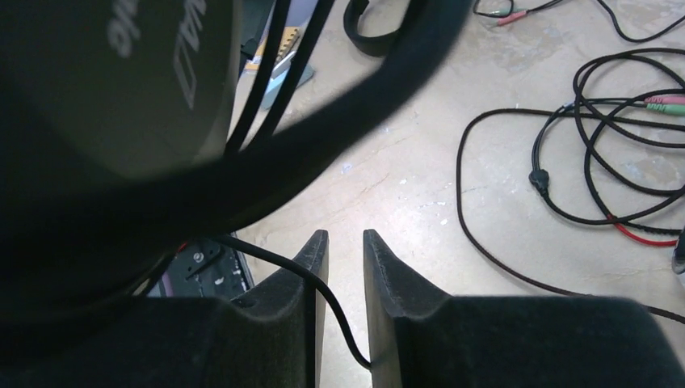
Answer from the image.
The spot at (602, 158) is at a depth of 32.1 centimetres.
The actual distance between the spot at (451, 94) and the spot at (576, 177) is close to 17.7 centimetres.
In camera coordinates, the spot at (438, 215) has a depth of 37.8 centimetres.
